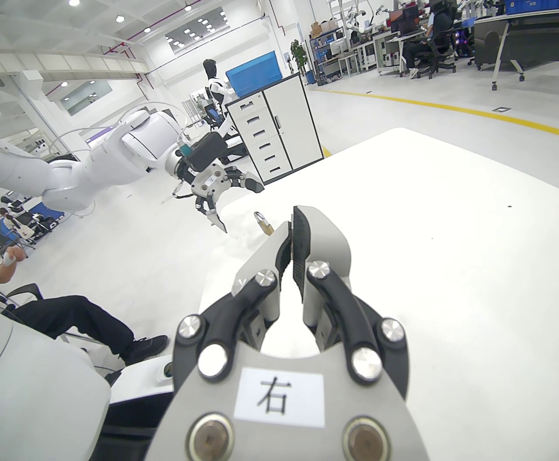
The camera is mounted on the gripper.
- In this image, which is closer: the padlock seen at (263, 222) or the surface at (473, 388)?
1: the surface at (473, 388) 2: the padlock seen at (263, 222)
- 1
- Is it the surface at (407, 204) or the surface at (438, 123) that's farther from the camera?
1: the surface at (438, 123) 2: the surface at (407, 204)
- 1
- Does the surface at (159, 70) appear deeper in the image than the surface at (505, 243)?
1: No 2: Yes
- 2
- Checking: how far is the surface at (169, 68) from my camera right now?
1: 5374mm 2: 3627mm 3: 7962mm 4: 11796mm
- 1
